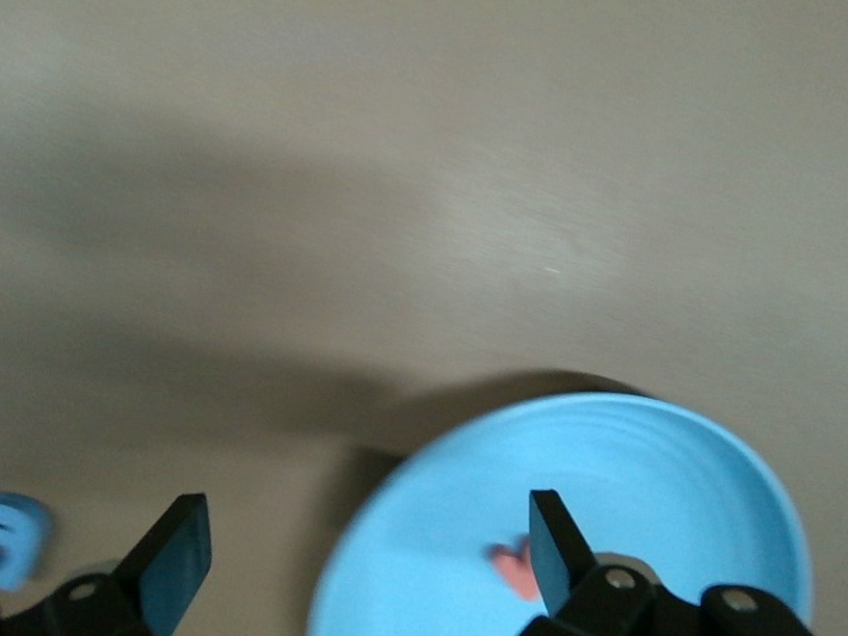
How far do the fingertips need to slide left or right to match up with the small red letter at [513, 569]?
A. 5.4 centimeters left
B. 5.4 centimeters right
B.
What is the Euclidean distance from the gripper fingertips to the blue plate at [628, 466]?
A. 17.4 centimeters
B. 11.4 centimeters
B.
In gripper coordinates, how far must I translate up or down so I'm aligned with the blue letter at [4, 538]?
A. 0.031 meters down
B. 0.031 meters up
A.
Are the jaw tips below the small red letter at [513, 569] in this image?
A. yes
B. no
B.
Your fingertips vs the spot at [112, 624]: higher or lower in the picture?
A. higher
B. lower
A.
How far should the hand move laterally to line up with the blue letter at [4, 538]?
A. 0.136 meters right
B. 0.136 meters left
B.
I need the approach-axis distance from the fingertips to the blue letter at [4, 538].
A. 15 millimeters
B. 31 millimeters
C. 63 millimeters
B.
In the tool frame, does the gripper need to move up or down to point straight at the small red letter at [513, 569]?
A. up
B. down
B.
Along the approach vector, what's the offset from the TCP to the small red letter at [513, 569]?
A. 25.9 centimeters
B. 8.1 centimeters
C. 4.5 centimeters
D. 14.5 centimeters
C.
